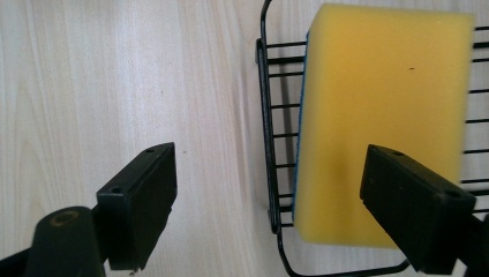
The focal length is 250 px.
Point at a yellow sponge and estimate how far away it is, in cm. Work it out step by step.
Pixel: (385, 76)
Edges: (301, 119), (461, 134)
Apparent size = √((461 − 301)² + (134 − 119)²) = 161 px
Physical size ≈ 7.2 cm
Distance = focal length × physical size ÷ apparent size = 250 × 7.2 ÷ 161 = 11.2 cm
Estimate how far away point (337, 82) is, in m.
0.113
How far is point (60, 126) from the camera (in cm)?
18.2
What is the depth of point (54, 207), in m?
0.183
